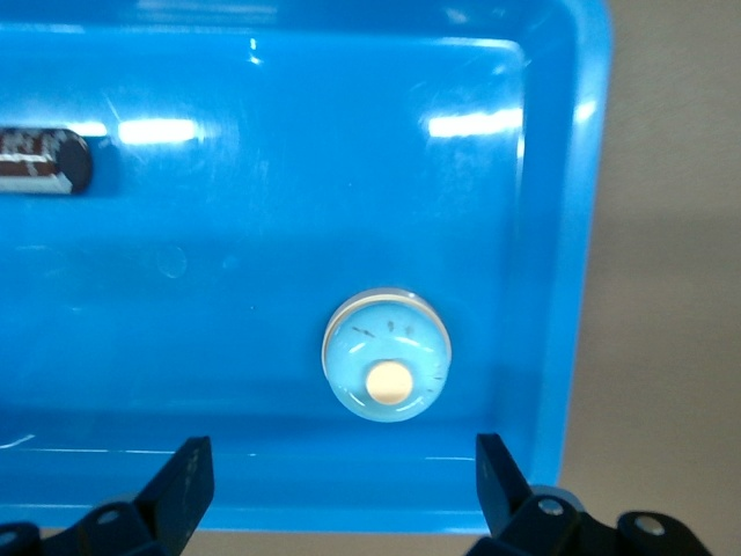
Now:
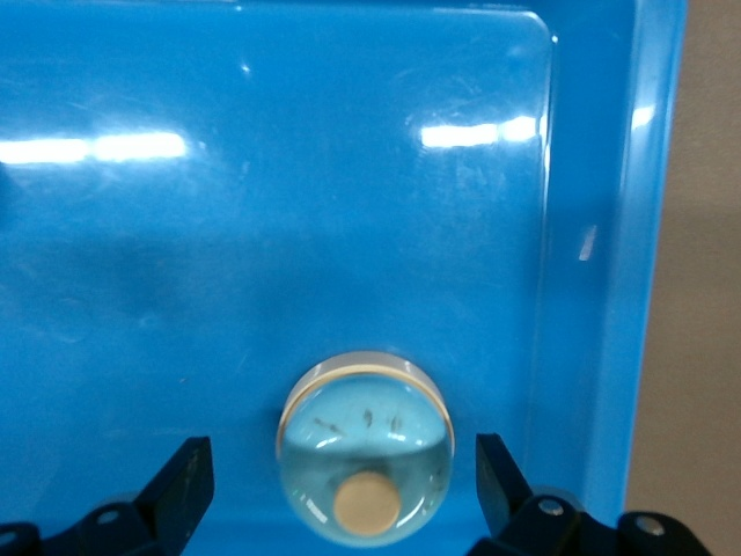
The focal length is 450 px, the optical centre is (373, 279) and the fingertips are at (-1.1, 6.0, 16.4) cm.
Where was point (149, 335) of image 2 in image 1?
[230, 273]
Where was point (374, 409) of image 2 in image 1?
[395, 321]
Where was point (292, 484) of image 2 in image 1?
[336, 373]
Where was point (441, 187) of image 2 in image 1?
[444, 167]
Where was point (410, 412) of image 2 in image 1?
[419, 324]
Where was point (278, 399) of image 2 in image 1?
[322, 321]
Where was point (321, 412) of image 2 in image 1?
[357, 323]
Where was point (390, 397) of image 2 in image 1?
[406, 314]
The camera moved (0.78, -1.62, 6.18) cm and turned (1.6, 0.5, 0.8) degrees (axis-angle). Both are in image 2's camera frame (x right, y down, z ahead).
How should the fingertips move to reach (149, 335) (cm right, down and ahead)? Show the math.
Match in image 1: (230, 273)
Lens distortion: small
Corrected for the turn = (230, 273) rotated by (-1.6, -0.5, -0.8) degrees = (226, 288)
Shift in x = 226 - 149 = 77 px
Pixels from centre = 226 - 373 = -147 px
Depth = (focal length * move right - pixels from centre * move ahead) / shift = (450 * 0.78 - (-147) * 6.18) / 77 = (351 - (-908.46)) / 77 = 1259.46 / 77 = 16.4 cm
Right of the camera = (x - centre x) * depth / focal length = (149 - 373) * 16.4 / 450 = -8.2 cm
Down from the camera = (y - centre y) * depth / focal length = (335 - 279) * 16.4 / 450 = 2.0 cm
From the fingertips = (right, down, depth) - fingertips = (-8.2, 2.0, 16.4) - (-1.1, 6.0, 16.4) = (-7.1, -4.0, 0.0) cm
Between the fingers? no
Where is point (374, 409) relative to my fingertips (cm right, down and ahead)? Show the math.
Match in image 1: (395, 321)
Lens distortion: small
Corrected for the turn = (395, 321) rotated by (-1.6, -0.5, -0.8) degrees = (392, 333)
Shift in y = 333 - 409 = -76 px
Pixels from centre = 333 - 279 = 54 px
Depth = (focal length * move down - pixels from centre * move ahead) / shift = (450 * (-1.62) - 54 * 6.18) / (-76) = (-729 - 333.72) / (-76) = -1062.72 / (-76) = 14.0 cm
Right of the camera = (x - centre x) * depth / focal length = (374 - 373) * 14.0 / 450 = 0.0 cm
Down from the camera = (y - centre y) * depth / focal length = (409 - 279) * 14.0 / 450 = 4.0 cm
From the fingertips = (right, down, depth) - fingertips = (0.0, 4.0, 14.0) - (-1.1, 6.0, 16.4) = (1.1, -2.0, -2.4) cm
Between the fingers? no
